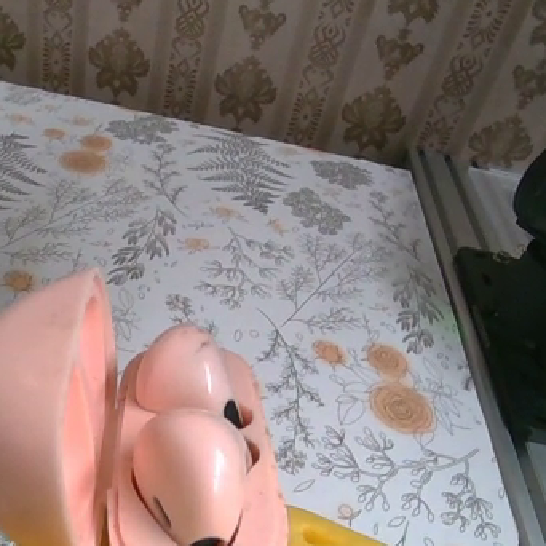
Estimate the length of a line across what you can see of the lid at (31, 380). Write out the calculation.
Real size ≈ 3.0 cm
Edge pixels: (21, 544), (37, 291)
Size in pixels = √((37 − 21)² + (544 − 291)²) = 254 px
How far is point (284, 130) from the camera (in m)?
0.689
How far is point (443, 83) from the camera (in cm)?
63.1
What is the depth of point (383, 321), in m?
0.429
